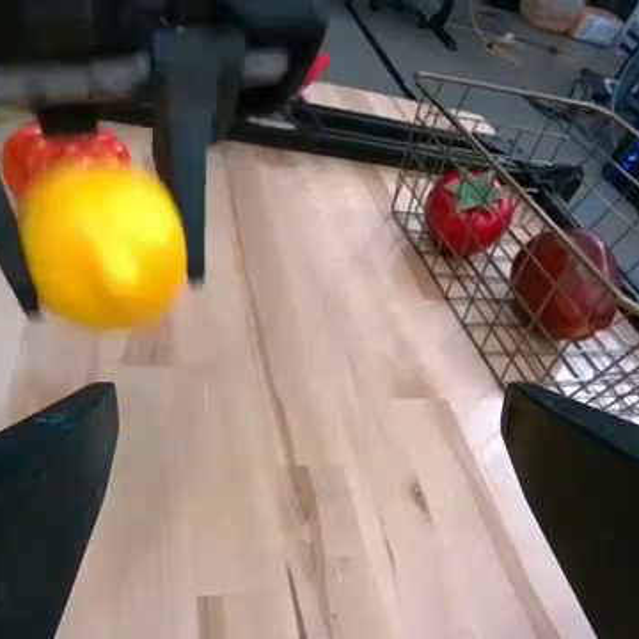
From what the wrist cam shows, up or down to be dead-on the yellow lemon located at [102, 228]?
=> up
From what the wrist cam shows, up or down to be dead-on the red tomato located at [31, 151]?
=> up
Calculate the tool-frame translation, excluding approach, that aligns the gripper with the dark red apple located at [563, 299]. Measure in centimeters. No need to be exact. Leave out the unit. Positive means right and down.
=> 20, 8
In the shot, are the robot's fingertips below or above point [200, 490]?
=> above
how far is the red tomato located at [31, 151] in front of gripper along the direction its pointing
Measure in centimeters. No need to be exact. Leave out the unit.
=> 28
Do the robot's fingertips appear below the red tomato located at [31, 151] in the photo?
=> yes
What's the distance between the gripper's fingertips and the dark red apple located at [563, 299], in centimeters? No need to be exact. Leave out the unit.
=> 38
